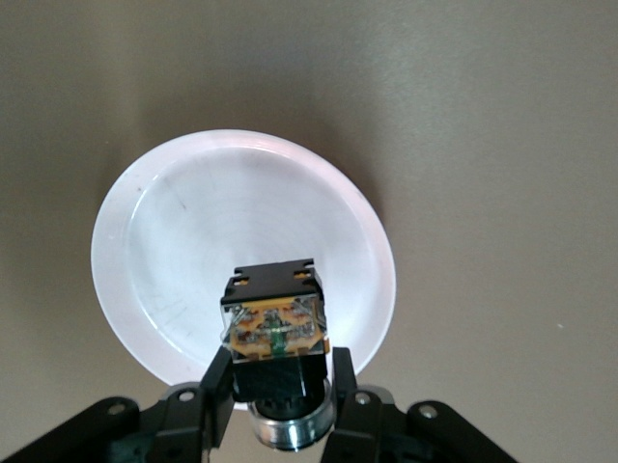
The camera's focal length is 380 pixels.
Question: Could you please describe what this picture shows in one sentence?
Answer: A black gripper holds a small component with a clear casing, orange and black parts and a metal ring, above a white plate on a plain greyish-brown surface.

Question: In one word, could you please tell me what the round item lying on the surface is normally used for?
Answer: Serving

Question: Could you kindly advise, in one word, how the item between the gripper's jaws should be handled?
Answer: Gently

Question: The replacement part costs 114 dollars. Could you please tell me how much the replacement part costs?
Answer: 114 dollars

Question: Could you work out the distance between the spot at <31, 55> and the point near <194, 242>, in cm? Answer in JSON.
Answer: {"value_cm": 13.9}

